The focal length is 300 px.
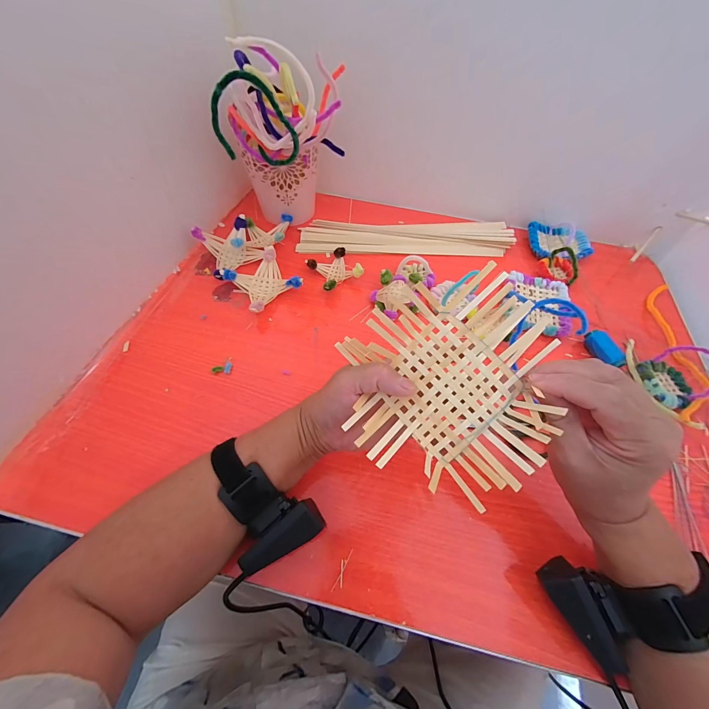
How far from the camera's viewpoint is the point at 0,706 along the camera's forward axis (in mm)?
139

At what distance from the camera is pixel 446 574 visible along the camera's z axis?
0.904ft

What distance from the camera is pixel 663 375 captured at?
38.3 centimetres

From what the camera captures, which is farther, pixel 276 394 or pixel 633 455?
pixel 276 394

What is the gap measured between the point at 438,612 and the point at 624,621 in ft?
0.45

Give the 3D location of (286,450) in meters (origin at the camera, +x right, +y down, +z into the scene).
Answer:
(-0.057, 0.080, 0.252)

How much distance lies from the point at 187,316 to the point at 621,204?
728 mm

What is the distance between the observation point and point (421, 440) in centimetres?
23.3

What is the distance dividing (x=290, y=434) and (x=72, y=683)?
0.557 ft

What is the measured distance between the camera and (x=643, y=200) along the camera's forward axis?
0.50 metres

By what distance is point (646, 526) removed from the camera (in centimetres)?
21.7

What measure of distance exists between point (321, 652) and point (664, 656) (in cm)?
33.3

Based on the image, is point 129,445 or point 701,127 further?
point 701,127

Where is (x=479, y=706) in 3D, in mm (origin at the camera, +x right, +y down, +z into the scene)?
(157, 443, 379)

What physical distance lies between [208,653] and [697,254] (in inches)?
36.84

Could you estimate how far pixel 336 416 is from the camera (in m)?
0.24

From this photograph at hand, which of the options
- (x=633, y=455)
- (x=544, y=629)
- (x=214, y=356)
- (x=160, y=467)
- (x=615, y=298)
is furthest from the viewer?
(x=615, y=298)

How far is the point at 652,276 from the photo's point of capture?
0.50 m

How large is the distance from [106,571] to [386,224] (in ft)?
1.83

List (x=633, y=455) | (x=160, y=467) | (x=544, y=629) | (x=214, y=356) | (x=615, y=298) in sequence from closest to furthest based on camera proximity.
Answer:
1. (x=633, y=455)
2. (x=544, y=629)
3. (x=160, y=467)
4. (x=214, y=356)
5. (x=615, y=298)

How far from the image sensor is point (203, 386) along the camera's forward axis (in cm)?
35.9

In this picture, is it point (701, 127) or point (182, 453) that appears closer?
point (182, 453)

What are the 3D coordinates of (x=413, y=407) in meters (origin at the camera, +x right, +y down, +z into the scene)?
(0.047, 0.042, 0.237)
